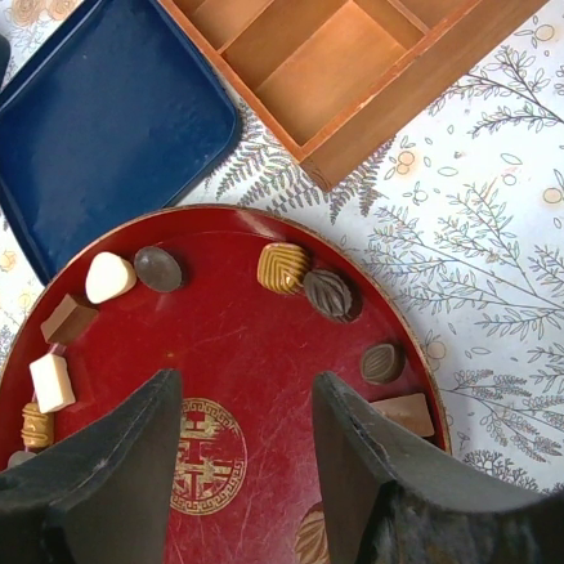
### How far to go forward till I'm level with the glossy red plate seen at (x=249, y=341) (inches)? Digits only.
4.7

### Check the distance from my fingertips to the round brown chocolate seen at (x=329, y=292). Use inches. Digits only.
6.4

